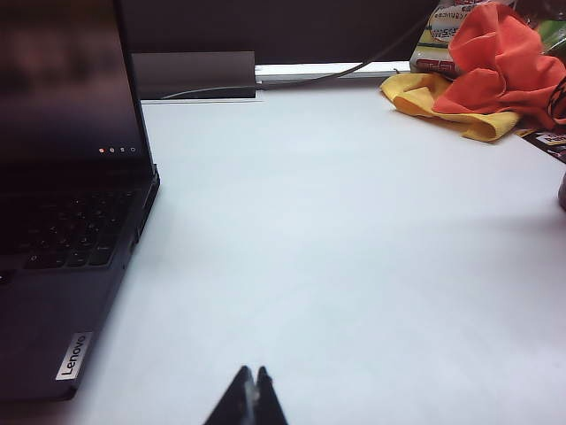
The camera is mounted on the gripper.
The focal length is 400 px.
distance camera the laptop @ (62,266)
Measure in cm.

around 29.3 cm

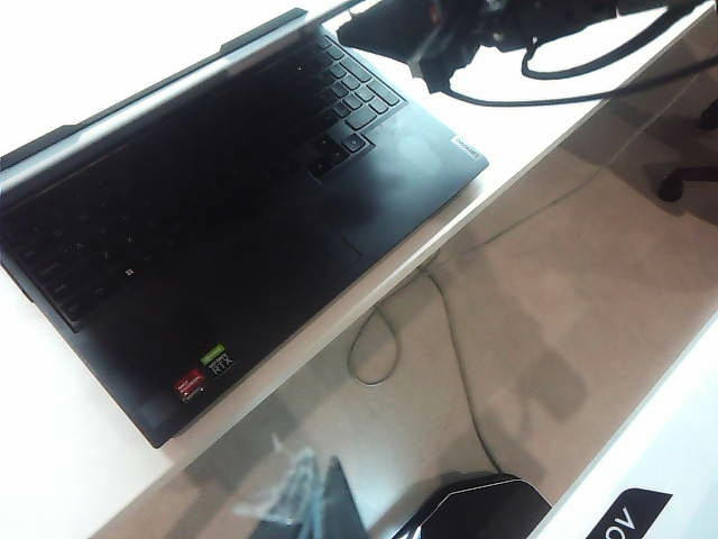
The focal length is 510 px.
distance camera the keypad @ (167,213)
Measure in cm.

around 39.7 cm

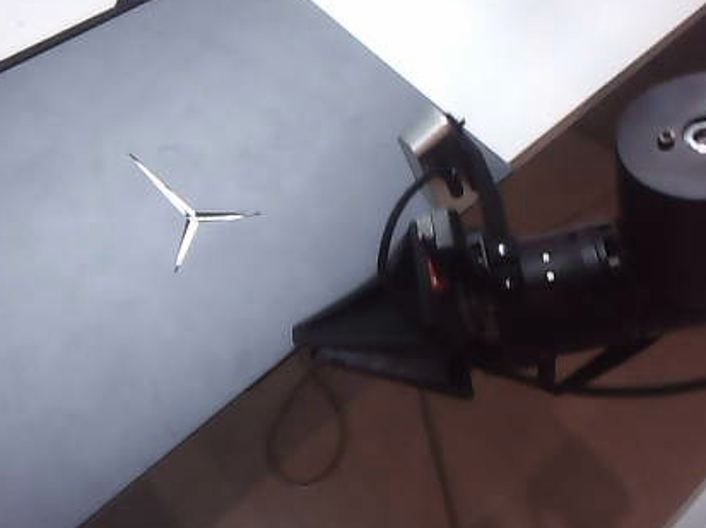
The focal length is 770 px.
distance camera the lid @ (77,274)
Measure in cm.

around 39.9 cm

